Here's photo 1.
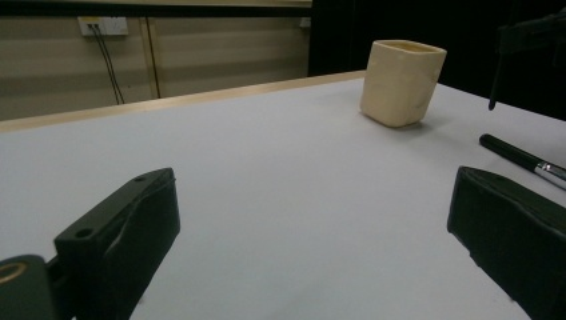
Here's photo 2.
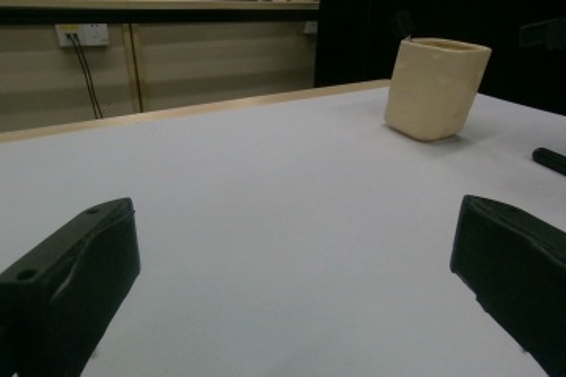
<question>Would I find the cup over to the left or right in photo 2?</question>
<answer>right</answer>
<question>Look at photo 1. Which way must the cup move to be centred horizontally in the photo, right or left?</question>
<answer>left</answer>
